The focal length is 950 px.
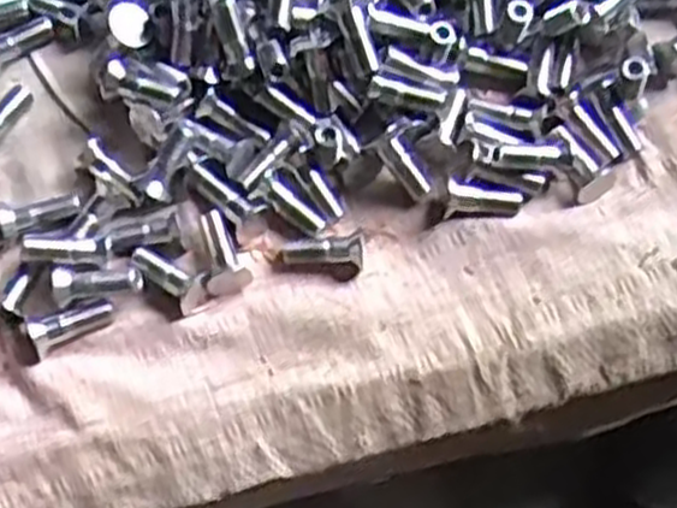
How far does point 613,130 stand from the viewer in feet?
1.46

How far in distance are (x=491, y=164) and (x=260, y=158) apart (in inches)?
4.07

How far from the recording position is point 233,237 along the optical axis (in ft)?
1.36

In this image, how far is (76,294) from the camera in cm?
40.3

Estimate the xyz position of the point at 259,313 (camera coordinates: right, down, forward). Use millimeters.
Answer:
(-34, 25, 405)

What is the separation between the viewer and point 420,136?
0.43 m

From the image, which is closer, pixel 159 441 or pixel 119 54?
pixel 159 441

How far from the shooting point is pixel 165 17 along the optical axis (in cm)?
43.0

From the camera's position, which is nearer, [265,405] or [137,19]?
[265,405]

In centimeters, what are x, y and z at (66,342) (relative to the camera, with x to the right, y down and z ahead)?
(-11.4, 3.7, 39.9)

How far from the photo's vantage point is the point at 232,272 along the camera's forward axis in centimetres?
40.8

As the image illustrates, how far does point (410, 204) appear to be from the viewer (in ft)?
1.42

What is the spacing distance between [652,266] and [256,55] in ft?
0.65

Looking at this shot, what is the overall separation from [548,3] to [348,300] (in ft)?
0.60

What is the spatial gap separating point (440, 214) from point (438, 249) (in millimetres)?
15

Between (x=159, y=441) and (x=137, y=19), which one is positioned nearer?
(x=159, y=441)

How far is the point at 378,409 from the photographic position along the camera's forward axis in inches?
15.88

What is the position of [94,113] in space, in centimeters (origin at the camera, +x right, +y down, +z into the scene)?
(-11.5, -6.6, 44.7)

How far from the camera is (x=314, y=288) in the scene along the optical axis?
1.360ft

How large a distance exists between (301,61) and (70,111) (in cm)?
11.3

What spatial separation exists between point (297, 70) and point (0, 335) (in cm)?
17.6
